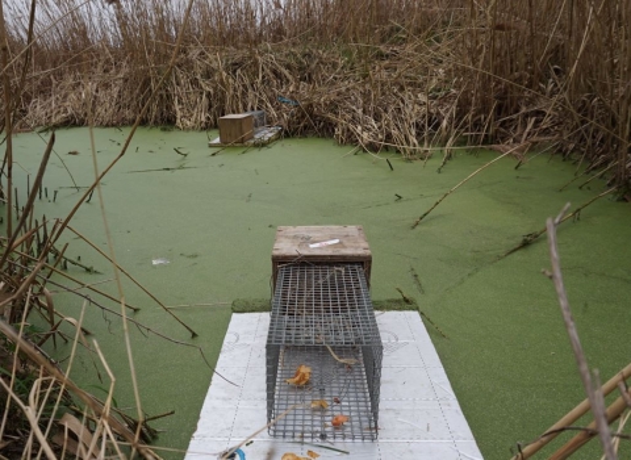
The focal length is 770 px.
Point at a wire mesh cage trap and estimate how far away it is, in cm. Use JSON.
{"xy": [324, 354], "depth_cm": 230.9}
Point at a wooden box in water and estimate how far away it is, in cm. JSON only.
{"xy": [321, 246], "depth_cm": 239.2}
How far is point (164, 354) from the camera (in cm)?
234.0
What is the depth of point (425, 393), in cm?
216.5
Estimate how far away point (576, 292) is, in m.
2.584
